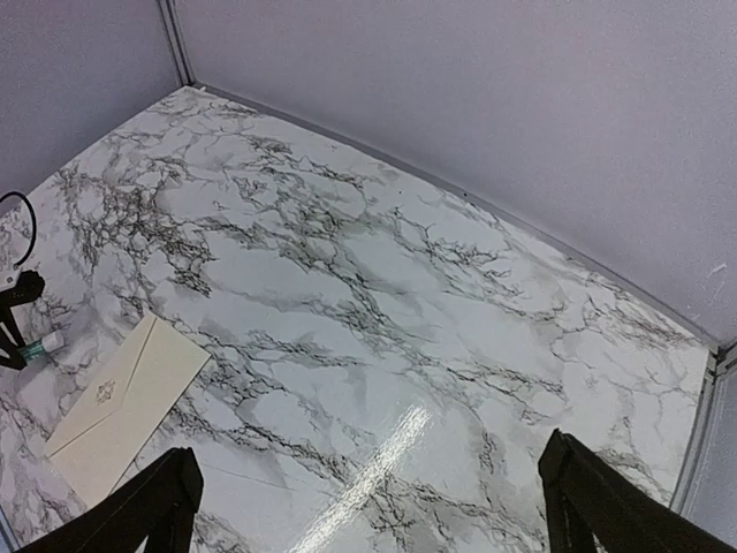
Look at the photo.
Would you say the spot at pixel <154, 150> is behind the spot at pixel <461, 298>, depth-wise, from the camera's view? Reply YES or NO.
YES
Say the depth of the spot at pixel <136, 371>. (Unit: mm)
The spot at pixel <136, 371> sits about 384 millimeters away.
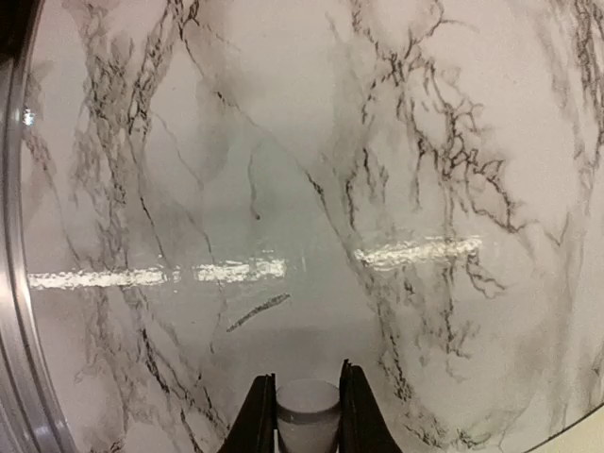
Say the depth of the spot at pixel <211, 25>. (Unit: mm)
The spot at pixel <211, 25> sits about 120 millimeters away.
